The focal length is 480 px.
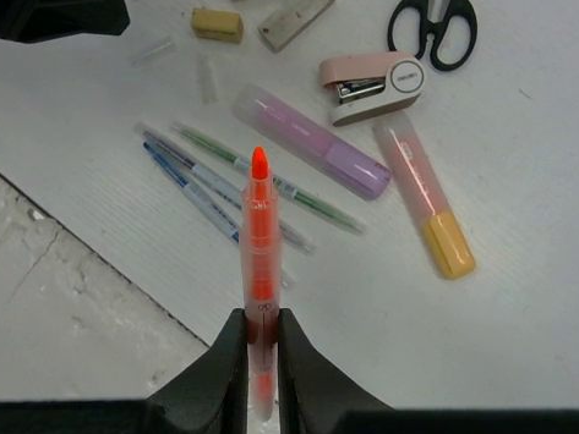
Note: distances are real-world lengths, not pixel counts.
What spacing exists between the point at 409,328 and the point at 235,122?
189 millimetres

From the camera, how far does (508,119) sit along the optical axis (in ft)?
1.107

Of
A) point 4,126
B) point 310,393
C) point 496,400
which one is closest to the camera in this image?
point 310,393

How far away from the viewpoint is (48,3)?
220 millimetres

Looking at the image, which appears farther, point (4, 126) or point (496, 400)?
point (4, 126)

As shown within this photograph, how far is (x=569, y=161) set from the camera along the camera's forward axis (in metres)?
0.335

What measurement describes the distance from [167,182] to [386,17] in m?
0.191

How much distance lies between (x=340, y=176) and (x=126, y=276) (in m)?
0.169

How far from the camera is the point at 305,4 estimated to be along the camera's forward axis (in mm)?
335

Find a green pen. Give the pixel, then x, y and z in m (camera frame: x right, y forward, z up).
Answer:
(317,205), at (0.019, 0.336, 0.007)

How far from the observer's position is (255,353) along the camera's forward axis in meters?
0.140

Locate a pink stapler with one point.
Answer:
(375, 83)

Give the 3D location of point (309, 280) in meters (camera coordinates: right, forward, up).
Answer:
(0.013, 0.338, -0.045)

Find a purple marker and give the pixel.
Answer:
(315, 139)

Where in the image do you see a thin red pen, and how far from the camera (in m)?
(258,226), 0.110 m

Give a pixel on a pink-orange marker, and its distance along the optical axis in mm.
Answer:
(424, 197), 324 mm

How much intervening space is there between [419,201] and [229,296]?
14.6cm

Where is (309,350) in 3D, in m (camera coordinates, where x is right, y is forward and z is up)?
(0.004, 0.107, -0.030)

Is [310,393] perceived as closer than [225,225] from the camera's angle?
Yes

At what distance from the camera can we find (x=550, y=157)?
1.100 ft

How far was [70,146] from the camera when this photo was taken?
349 mm

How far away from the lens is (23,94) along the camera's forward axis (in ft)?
1.156
